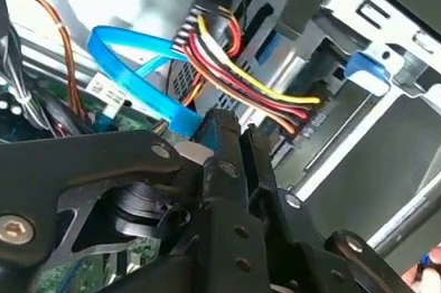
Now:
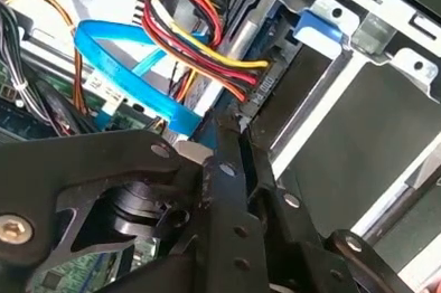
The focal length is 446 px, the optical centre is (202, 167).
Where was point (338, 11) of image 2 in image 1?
[387, 54]
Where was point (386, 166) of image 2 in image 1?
[396, 173]
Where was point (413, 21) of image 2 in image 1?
out of view
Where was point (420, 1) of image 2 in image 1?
out of view
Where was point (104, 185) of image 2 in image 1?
on the gripper
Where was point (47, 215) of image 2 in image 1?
on the gripper
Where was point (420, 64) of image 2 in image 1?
out of view
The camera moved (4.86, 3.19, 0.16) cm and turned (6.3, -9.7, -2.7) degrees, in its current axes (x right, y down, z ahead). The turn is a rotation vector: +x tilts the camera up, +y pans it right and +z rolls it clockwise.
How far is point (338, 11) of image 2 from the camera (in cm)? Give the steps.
In image 1: (387, 54)
Lens distortion: small
Without the rotation = (387, 54) rotated by (-6.3, 9.7, 2.7) degrees = (482, 108)
Disparity in x = 482 - 338 = 144 px
Pixels from centre = 482 - 202 = 280 px
Depth = (focal length * move right - pixels from centre * move ahead) / disparity = (446 * 4.86 - 280 * 0.16) / 144 = (2167.56 - 44.8) / 144 = 2122.76 / 144 = 14.7 cm
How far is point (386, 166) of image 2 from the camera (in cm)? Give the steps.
In image 1: (396, 173)
Lens distortion: small
Without the rotation = (396, 173) rotated by (-6.3, 9.7, 2.7) degrees = (495, 237)
Disparity in x = 495 - 386 = 109 px
Pixels from centre = 495 - 202 = 293 px
Depth = (focal length * move right - pixels from centre * move ahead) / disparity = (446 * 4.86 - 293 * 0.16) / 109 = (2167.56 - 46.88) / 109 = 2120.68 / 109 = 19.5 cm
